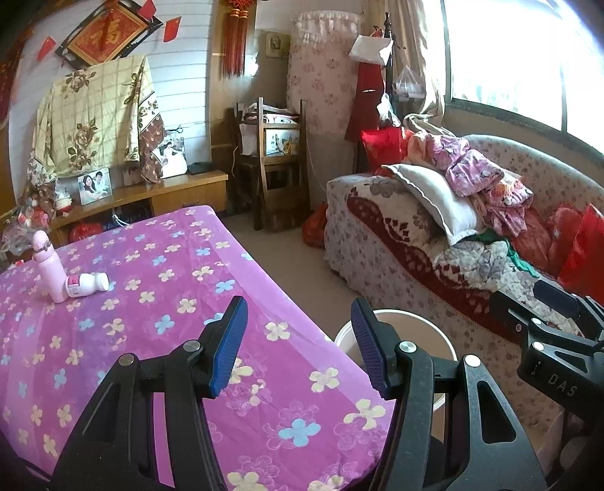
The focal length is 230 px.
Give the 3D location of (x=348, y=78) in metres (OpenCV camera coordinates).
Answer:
(0.359, -1.230, 1.352)

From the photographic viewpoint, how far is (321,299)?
105.2cm

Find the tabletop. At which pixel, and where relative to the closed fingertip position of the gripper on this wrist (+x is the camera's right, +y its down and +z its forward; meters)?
[264,378], offset (-0.044, 0.134, 0.133)

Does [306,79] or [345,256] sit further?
[306,79]

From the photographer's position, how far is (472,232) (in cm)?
67.7

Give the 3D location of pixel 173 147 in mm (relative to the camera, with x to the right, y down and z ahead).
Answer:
(-926, -732, 1415)

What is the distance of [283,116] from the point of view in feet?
4.556

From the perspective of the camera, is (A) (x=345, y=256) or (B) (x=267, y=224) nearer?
(A) (x=345, y=256)

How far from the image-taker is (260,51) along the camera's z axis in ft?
4.677

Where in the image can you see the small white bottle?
(87,284)

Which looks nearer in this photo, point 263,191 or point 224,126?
point 263,191

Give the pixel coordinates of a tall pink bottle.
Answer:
(47, 264)

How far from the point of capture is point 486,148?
2.796 feet

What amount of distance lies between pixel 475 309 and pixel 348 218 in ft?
2.001

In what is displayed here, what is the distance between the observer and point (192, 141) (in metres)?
1.497

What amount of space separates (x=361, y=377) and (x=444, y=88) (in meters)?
1.907

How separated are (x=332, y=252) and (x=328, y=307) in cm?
28.2

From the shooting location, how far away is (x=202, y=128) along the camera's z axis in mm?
1496

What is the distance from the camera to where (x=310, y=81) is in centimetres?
141.5

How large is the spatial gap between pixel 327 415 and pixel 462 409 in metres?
0.225
